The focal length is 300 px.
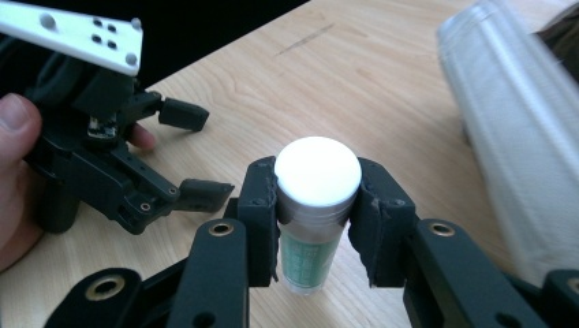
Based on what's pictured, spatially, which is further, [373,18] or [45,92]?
[373,18]

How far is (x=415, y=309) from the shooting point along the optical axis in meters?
0.068

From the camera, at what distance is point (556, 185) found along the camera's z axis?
0.300 ft

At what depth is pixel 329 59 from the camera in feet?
1.055

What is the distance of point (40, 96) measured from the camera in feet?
0.499

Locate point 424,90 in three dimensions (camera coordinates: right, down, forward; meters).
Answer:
(0.124, -0.067, 0.269)

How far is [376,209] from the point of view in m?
0.078

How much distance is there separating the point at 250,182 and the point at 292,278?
83 millimetres

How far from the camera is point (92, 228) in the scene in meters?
0.236

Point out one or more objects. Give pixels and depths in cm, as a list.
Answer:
- small bottle (309, 257): 11.3 cm
- white round cap (317, 170): 9.1 cm

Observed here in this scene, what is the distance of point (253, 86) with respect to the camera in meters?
0.313

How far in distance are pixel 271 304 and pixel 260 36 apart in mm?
318

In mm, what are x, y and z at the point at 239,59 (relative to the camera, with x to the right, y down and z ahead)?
(-57, -125, 351)

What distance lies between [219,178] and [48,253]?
14.2 centimetres

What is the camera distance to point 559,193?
0.090 m

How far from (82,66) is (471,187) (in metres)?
0.247

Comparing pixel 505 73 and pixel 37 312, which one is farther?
pixel 37 312
